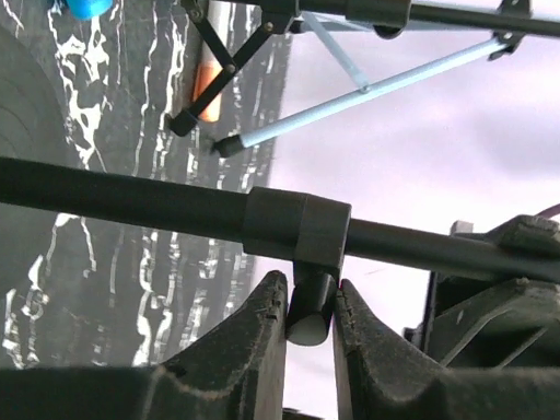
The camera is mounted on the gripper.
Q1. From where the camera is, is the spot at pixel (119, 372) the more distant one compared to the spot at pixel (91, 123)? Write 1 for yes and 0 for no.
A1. 0

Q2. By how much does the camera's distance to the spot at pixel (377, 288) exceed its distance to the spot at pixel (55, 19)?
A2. About 53.3 cm further away.

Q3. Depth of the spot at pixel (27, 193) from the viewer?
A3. I'd estimate 16.4 cm.

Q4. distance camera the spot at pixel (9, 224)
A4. I'd say 19.6 cm.

